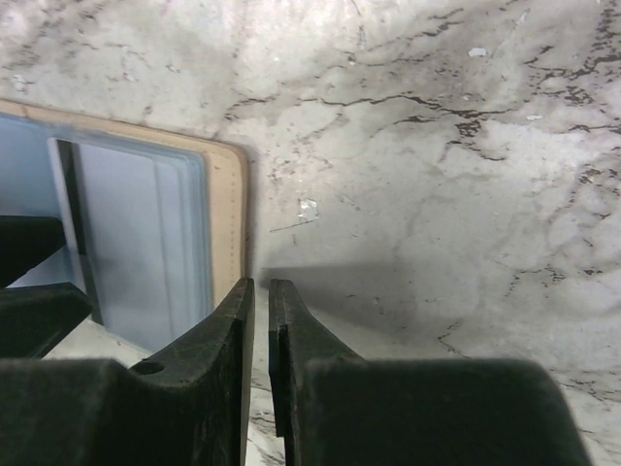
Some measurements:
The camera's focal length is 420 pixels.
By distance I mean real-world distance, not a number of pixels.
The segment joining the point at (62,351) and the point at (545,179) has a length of 246 millimeters.
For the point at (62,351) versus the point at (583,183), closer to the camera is the point at (583,183).
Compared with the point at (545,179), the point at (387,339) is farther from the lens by 36 millimeters.
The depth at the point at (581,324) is 119 millimeters.
